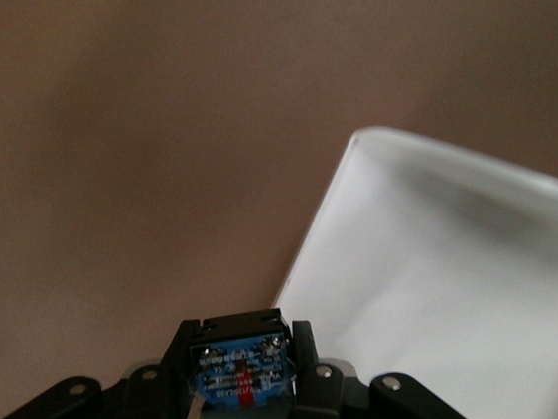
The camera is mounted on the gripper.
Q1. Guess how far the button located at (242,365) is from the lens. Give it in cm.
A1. 12.6 cm

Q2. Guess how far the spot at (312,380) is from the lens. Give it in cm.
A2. 11.3 cm

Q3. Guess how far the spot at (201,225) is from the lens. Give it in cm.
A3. 39.4 cm

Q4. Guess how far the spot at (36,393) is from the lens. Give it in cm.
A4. 40.2 cm

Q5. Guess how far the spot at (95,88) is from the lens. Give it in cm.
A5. 38.0 cm

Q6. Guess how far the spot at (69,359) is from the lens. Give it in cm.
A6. 40.0 cm

